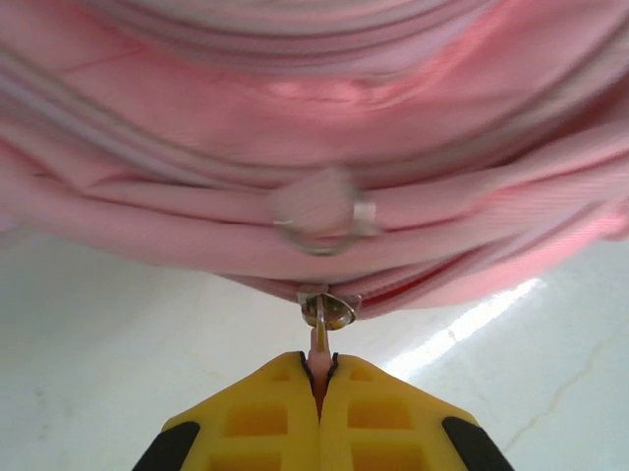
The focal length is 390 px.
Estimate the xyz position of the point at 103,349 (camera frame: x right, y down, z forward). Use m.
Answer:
(-0.104, 0.057, 0.188)

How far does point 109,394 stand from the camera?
0.188 metres

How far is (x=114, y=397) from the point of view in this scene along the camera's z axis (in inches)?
7.41

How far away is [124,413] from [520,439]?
0.208 meters

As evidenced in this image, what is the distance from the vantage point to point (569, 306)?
21.1 cm

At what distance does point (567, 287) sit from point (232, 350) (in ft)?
0.603

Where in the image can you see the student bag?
(314,128)

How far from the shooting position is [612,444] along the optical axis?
0.213m

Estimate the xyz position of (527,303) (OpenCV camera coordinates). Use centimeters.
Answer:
(11.5, 3.7, 20.9)

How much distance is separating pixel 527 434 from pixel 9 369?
267 millimetres

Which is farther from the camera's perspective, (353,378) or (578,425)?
(578,425)

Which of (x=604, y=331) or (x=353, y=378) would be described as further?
(x=604, y=331)

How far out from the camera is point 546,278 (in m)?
0.210

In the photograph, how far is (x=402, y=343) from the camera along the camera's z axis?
20.2 cm

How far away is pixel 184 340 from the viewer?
192 mm

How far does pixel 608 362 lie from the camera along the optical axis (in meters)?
0.213

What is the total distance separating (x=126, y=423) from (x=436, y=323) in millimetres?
165
